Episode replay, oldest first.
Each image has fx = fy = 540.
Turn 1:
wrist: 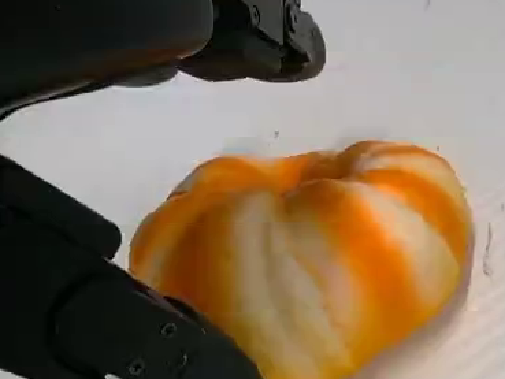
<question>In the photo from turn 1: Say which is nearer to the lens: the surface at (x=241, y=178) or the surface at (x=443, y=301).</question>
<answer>The surface at (x=443, y=301).</answer>
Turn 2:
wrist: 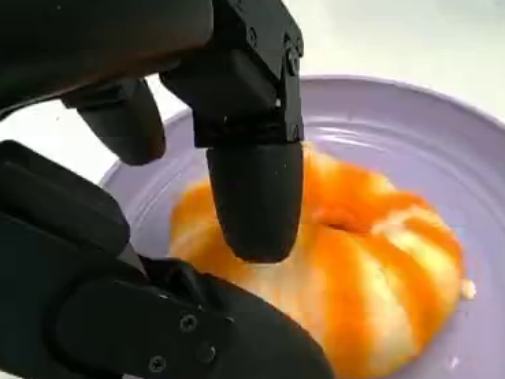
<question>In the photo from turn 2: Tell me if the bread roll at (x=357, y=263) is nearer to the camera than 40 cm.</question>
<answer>Yes.</answer>
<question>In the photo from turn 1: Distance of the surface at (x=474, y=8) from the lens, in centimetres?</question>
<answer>About 27.5 cm.</answer>
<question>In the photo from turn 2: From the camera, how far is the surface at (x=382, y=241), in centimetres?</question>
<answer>About 19.6 cm.</answer>
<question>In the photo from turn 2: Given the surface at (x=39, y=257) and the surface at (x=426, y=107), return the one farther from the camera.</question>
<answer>The surface at (x=426, y=107).</answer>
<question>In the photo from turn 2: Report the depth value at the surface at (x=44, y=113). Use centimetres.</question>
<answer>About 31.9 cm.</answer>
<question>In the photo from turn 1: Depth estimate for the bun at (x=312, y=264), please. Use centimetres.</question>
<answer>About 14.3 cm.</answer>
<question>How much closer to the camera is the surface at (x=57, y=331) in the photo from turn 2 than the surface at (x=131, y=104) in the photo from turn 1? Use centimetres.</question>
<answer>26.1 cm.</answer>
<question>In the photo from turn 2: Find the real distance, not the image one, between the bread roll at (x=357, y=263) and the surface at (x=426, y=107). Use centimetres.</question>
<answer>About 9.9 cm.</answer>
